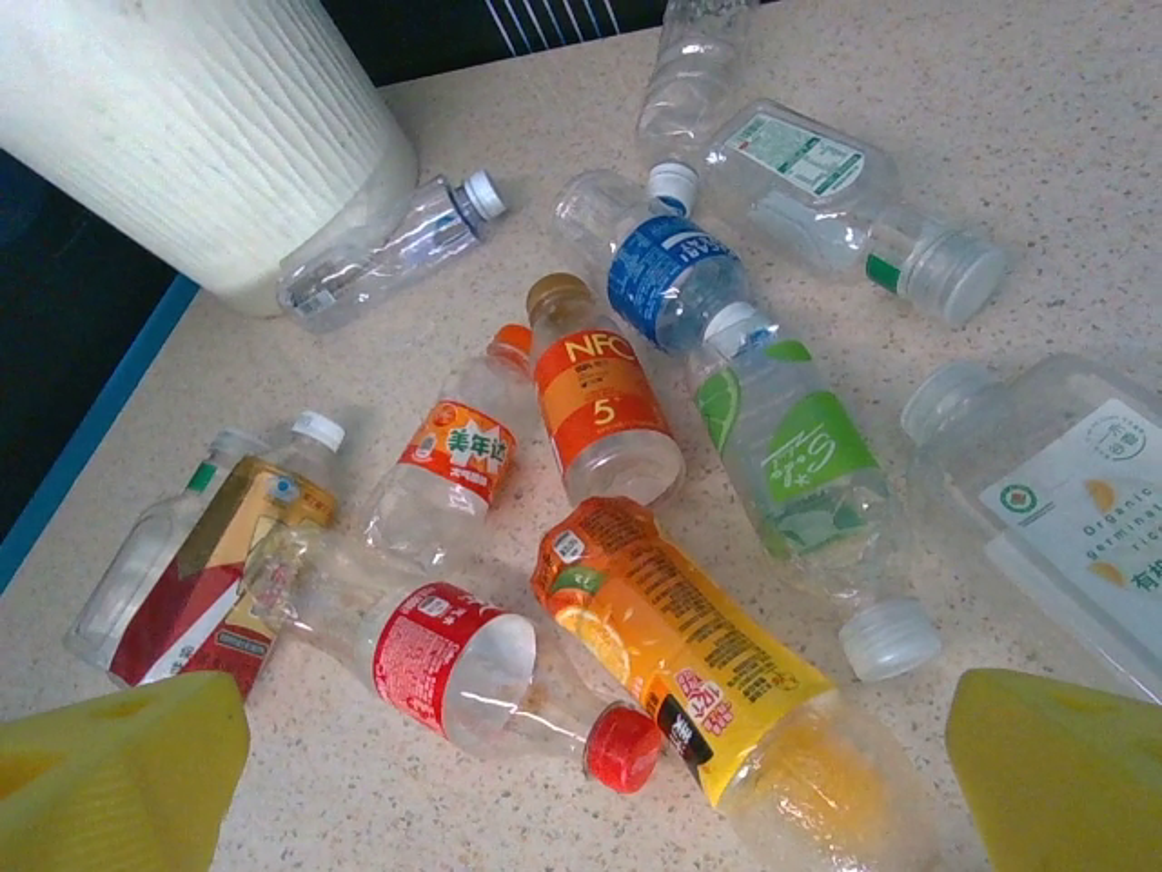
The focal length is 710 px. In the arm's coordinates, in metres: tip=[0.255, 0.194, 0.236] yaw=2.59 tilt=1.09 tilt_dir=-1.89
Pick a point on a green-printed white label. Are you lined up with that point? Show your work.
Green-printed white label: pixel (812, 162)
Where the gripper would land if lowered vertically: (812, 824)
Offset right in the picture: about 0.054 m
Offset up in the picture: about 0.288 m
Picture right, in the arm's axes = (cos(yaw), sin(yaw)) = (cos(2.59), sin(2.59)) = (-0.852, 0.524)
Picture up, in the arm's axes = (-sin(yaw), cos(yaw)) = (-0.524, -0.852)
Move = offset right * picture right + offset up * picture up = 0.054 * (-0.852, 0.524) + 0.288 * (-0.524, -0.852) = (-0.197, -0.217) m
New position = tip + move = (0.255, 0.194) + (-0.197, -0.217) = (0.058, -0.023) m
Distance to move = sqrt((-0.197)^2 + (-0.217)^2) = 0.293 m
Lined up (within 0.02 m)? 0.293 >= 0.02, so no
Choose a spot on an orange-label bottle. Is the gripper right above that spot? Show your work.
Orange-label bottle: pixel (594, 391)
Where the gripper would land if lowered vertically: (812, 824)
Offset right in the picture: about -0.067 m
Offset up in the picture: about 0.184 m
Picture right, in the arm's axes = (cos(yaw), sin(yaw)) = (cos(2.59), sin(2.59)) = (-0.852, 0.524)
Picture up, in the arm's axes = (-sin(yaw), cos(yaw)) = (-0.524, -0.852)
Move = offset right * picture right + offset up * picture up = -0.067 * (-0.852, 0.524) + 0.184 * (-0.524, -0.852) = (-0.039, -0.192) m
New position = tip + move = (0.255, 0.194) + (-0.039, -0.192) = (0.216, 0.002) m
Distance to move = sqrt((-0.039)^2 + (-0.192)^2) = 0.196 m
Lined up (within 0.02 m)? 0.196 >= 0.02, so no
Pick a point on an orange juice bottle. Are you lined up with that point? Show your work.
Orange juice bottle: pixel (812, 782)
Where the gripper would land if lowered vertically: (812, 824)
Offset right in the picture: about 0.003 m
Offset up in the picture: about 0.012 m
Picture right, in the arm's axes = (cos(yaw), sin(yaw)) = (cos(2.59), sin(2.59)) = (-0.852, 0.524)
Picture up, in the arm's axes = (-sin(yaw), cos(yaw)) = (-0.524, -0.852)
Move = offset right * picture right + offset up * picture up = 0.003 * (-0.852, 0.524) + 0.012 * (-0.524, -0.852) = (-0.009, -0.009) m
New position = tip + move = (0.255, 0.194) + (-0.009, -0.009) = (0.246, 0.185) m
Distance to move = sqrt((-0.009)^2 + (-0.009)^2) = 0.013 m
Lined up (within 0.02 m)? 0.013 < 0.02, so yes
